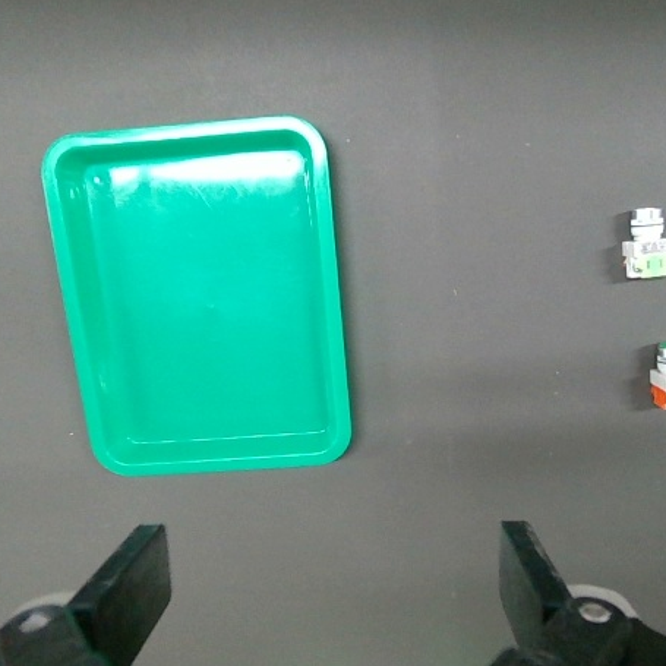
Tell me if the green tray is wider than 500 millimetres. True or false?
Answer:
False.
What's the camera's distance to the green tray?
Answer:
The depth at the green tray is 548 millimetres.
